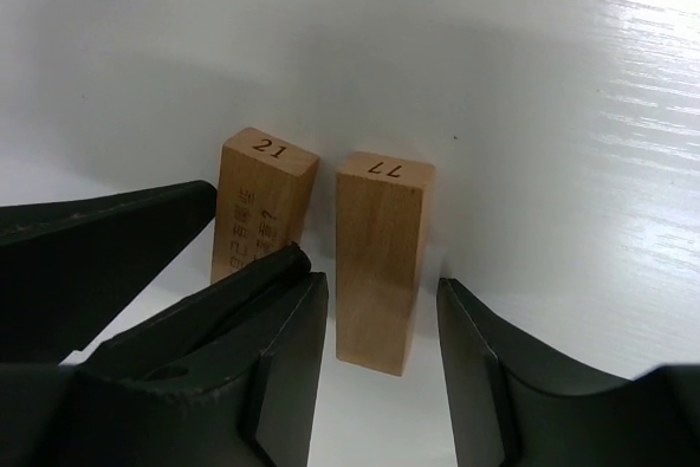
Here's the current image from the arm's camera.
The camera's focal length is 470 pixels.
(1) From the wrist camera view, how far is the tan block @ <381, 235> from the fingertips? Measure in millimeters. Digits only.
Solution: 24
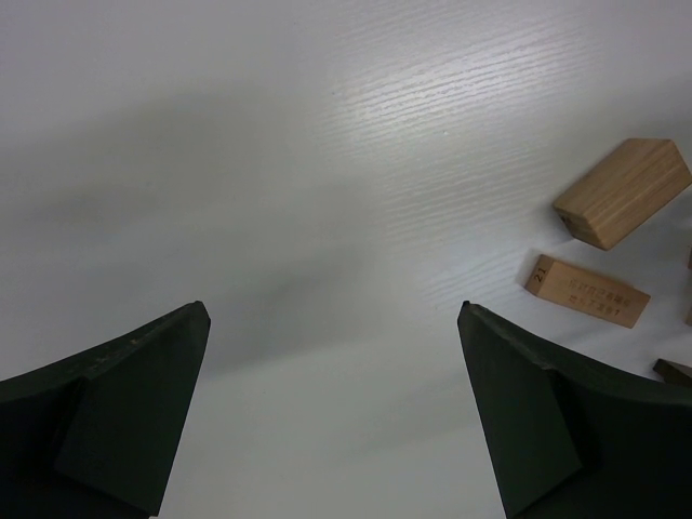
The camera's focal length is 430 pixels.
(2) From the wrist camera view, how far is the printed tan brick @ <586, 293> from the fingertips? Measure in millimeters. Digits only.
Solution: 186
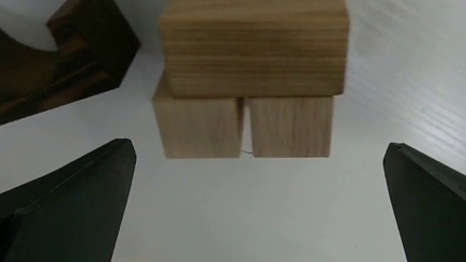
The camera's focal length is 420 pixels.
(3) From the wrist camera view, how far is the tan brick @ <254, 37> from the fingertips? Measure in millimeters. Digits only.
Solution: 42
